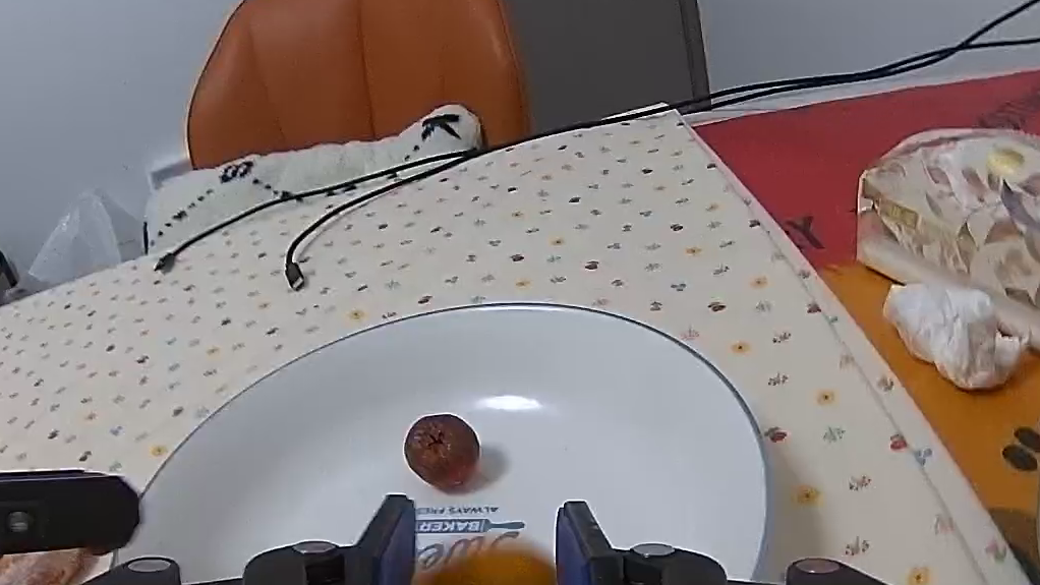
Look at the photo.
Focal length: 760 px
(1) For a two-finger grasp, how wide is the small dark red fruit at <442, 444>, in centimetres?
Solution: Somewhere near 2.6 centimetres.
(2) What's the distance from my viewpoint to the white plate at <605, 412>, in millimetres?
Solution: Looks like 262 millimetres.
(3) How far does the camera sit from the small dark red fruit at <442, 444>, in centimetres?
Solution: Around 25.8 centimetres.
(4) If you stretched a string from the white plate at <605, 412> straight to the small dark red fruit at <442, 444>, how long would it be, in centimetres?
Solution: ~5.8 centimetres
